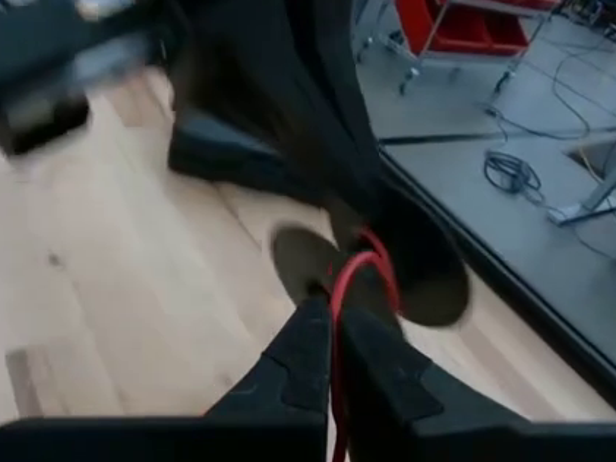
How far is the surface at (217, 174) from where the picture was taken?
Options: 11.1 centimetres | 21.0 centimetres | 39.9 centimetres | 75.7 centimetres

39.9 centimetres

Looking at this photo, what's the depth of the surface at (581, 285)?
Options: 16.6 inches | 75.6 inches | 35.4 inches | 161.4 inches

75.6 inches

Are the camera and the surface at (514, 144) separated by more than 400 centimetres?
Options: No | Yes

No

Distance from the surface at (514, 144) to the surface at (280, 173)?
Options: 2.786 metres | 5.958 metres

2.786 metres

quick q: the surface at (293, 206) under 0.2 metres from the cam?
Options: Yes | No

No

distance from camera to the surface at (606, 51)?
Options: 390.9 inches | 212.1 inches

212.1 inches

